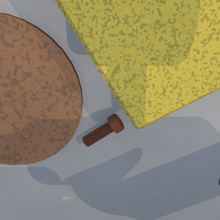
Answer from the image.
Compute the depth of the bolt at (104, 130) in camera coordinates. The bolt at (104, 130) has a depth from the camera of 139 millimetres.
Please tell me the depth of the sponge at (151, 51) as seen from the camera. The scene depth at the sponge at (151, 51) is 93 millimetres.
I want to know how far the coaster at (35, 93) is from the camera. The distance from the camera to the coaster at (35, 93) comes out to 135 millimetres.
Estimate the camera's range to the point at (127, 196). From the viewpoint of this photo, the point at (127, 196) is 176 millimetres away.
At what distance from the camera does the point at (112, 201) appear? In this image, the depth of the point at (112, 201) is roughly 178 millimetres.
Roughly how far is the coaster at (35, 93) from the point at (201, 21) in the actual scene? The point at (201, 21) lies at a distance from the coaster at (35, 93) of about 100 millimetres.
